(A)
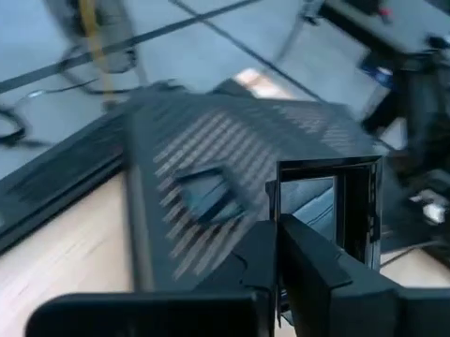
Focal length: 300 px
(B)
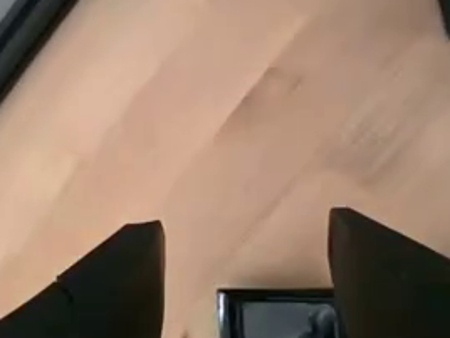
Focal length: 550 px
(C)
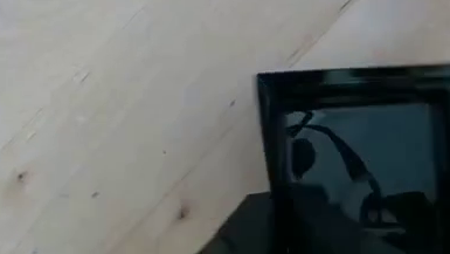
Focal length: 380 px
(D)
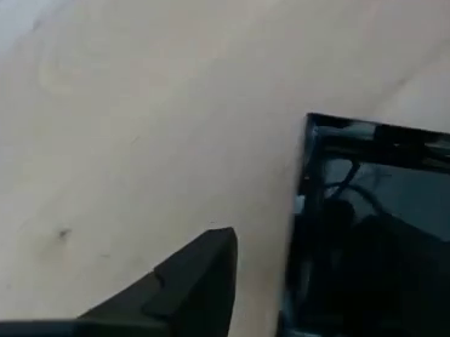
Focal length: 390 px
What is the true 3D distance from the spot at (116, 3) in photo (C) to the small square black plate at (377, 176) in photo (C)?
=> About 9.3 cm.
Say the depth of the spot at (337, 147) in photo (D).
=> About 11.1 cm.
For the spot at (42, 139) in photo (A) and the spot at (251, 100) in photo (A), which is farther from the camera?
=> The spot at (42, 139) in photo (A).
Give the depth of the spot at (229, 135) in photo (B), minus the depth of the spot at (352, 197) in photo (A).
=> 16.3 cm.
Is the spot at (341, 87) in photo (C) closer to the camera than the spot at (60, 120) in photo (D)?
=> Yes.
